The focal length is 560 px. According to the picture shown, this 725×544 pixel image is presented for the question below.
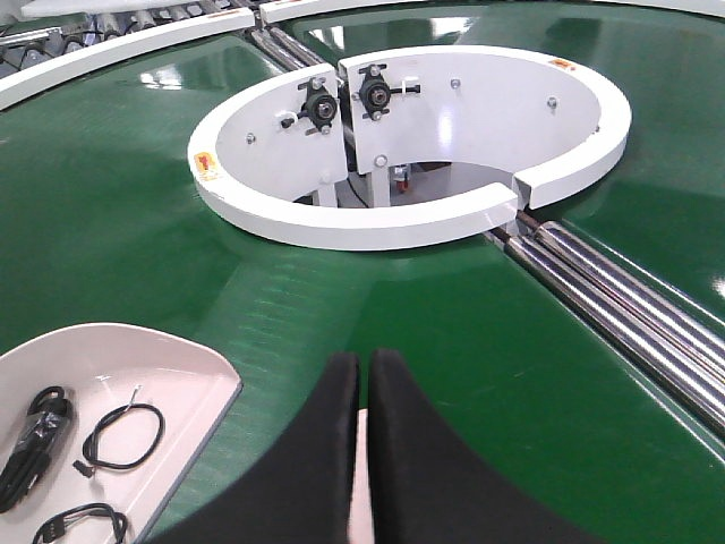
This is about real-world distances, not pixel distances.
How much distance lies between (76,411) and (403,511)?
1.629 feet

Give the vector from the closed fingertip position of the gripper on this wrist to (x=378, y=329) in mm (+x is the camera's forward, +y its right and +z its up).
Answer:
(413, 14, -43)

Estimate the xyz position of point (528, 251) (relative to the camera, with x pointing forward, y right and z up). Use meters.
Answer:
(0.614, 0.179, 0.002)

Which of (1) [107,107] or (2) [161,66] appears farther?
(2) [161,66]

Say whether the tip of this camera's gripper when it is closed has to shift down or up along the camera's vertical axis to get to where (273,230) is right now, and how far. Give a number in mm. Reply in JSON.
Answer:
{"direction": "up", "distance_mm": 56}

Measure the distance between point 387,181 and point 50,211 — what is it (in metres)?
0.646

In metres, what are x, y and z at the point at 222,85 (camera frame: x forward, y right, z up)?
(1.119, -0.280, 0.332)

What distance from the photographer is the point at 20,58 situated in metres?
1.645

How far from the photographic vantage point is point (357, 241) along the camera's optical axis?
619mm

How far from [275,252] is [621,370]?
1.223 ft

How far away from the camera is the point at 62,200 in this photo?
0.795 m

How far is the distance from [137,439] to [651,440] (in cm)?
39.7

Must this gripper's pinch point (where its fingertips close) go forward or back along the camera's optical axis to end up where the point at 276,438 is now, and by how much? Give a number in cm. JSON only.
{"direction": "forward", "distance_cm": 32.7}

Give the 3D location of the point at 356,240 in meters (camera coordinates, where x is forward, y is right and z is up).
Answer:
(0.618, -0.008, 0.013)

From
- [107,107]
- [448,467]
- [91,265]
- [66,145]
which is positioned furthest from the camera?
[107,107]

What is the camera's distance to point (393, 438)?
8.7cm

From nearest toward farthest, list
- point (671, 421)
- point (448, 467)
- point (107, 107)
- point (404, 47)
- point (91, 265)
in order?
1. point (448, 467)
2. point (671, 421)
3. point (91, 265)
4. point (107, 107)
5. point (404, 47)

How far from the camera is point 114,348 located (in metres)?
0.500

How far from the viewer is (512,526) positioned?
2.53 inches

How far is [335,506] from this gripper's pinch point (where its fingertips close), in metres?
0.053

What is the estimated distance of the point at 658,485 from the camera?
390 mm

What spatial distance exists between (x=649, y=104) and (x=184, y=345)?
0.784 meters

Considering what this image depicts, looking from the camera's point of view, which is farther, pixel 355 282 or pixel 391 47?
pixel 391 47

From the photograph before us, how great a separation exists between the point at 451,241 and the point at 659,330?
0.224 meters

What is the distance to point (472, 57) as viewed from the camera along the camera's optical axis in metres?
1.035

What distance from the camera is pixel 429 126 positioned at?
1.120 meters
